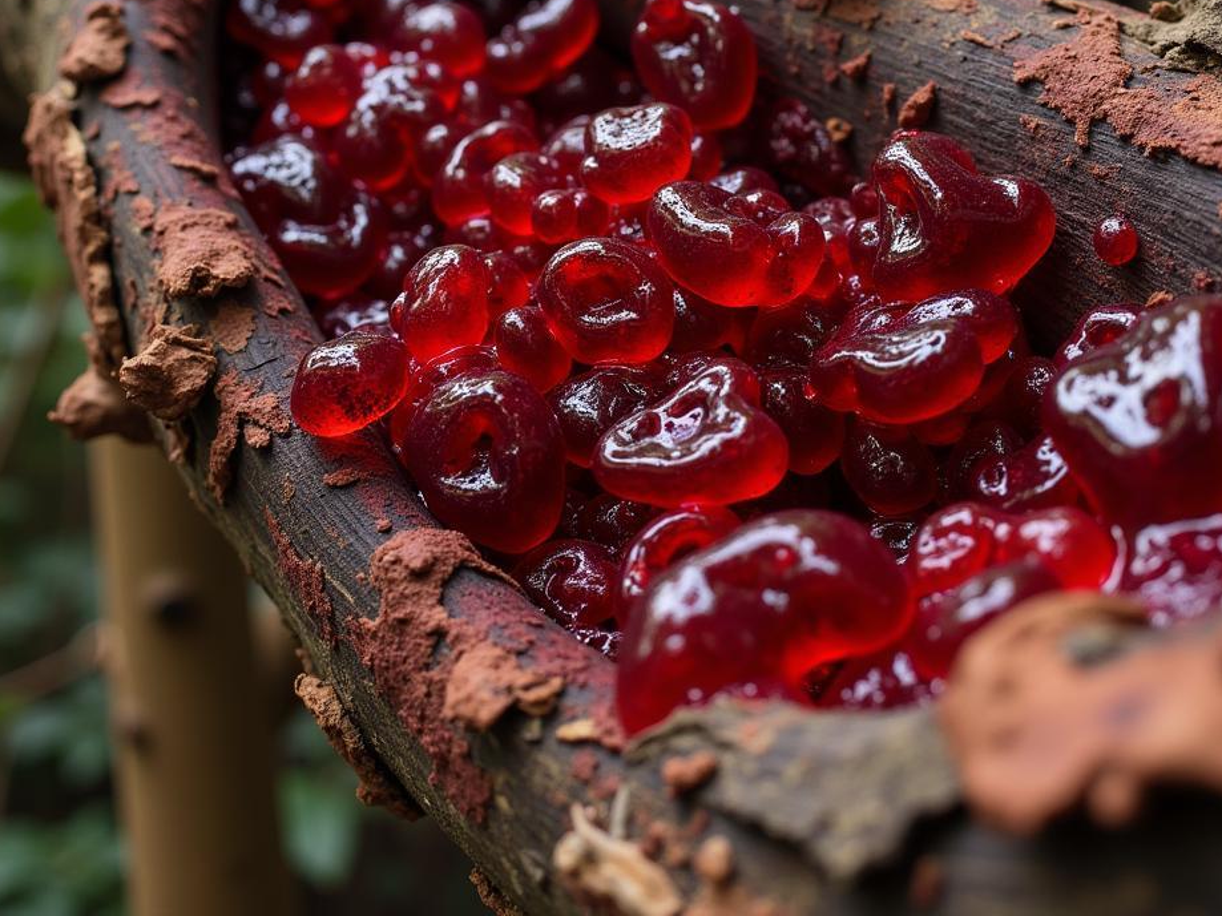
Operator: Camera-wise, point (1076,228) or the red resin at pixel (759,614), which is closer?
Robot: the red resin at pixel (759,614)
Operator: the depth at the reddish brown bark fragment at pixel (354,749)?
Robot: approximately 25.8 centimeters
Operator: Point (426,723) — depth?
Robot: approximately 24.0 centimeters
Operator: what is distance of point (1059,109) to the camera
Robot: approximately 29.0 centimeters
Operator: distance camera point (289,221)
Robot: approximately 33.0 centimeters
